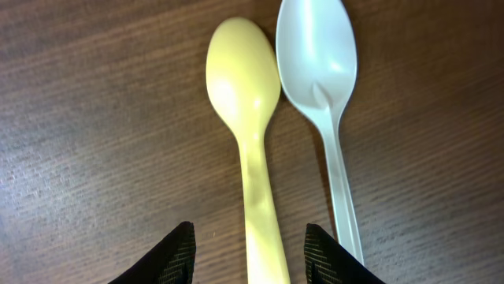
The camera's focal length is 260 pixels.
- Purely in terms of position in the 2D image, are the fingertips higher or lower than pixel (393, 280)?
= higher
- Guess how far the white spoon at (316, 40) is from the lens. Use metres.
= 0.117
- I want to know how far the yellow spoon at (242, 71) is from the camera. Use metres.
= 0.116
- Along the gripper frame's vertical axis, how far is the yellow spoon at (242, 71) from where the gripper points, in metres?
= 0.052 up
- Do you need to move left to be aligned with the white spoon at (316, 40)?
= no
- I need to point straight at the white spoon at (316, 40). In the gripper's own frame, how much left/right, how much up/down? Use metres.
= 0.030 right, 0.064 up
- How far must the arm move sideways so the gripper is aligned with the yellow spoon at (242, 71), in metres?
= 0.004 left
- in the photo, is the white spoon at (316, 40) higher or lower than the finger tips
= higher
